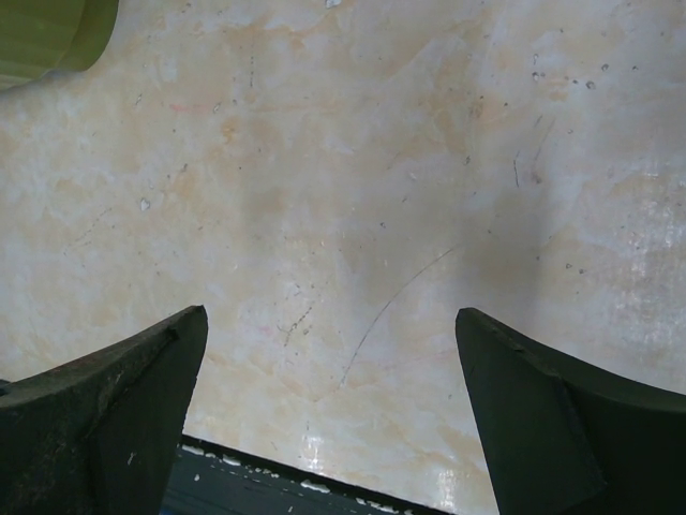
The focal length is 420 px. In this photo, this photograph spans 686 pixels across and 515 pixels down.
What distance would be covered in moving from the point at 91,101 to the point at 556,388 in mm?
315

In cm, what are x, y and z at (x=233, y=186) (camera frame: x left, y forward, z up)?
(6.4, 24.3, 4.3)

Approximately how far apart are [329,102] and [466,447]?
18.9 centimetres

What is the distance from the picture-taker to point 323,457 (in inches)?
9.96

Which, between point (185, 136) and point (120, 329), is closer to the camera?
point (185, 136)

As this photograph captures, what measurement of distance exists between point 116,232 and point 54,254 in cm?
7.6

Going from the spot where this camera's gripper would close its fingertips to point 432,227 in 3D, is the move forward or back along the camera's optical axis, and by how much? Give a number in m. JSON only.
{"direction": "forward", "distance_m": 0.052}

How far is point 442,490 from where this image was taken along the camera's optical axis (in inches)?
8.86

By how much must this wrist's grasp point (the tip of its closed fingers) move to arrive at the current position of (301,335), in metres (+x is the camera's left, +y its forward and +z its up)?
(0.020, 0.094, -0.023)

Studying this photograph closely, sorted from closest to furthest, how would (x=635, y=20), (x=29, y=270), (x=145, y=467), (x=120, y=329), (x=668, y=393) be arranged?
(x=668, y=393)
(x=145, y=467)
(x=635, y=20)
(x=120, y=329)
(x=29, y=270)

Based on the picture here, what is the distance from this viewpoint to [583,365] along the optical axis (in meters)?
0.094

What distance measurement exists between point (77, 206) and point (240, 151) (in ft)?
0.495

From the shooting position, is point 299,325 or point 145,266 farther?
point 145,266

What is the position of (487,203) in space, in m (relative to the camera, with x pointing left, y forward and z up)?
(-0.065, 0.189, 0.026)

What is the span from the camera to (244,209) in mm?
243

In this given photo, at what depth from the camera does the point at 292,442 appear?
26.1cm

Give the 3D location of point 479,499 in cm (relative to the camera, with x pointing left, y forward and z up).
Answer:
(-7.1, 21.7, -12.4)

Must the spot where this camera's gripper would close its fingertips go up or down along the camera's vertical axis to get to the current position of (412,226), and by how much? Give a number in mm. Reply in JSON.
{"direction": "up", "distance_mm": 37}

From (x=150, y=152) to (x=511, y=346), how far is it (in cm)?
24.5

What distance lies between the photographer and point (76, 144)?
0.290m

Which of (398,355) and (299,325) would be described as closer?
(398,355)

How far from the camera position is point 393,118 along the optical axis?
199mm

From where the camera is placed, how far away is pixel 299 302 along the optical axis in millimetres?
239

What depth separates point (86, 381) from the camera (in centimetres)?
8.1

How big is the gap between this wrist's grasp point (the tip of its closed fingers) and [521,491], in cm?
7.6

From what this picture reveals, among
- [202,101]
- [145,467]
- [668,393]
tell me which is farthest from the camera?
[202,101]

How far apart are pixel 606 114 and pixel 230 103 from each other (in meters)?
0.183
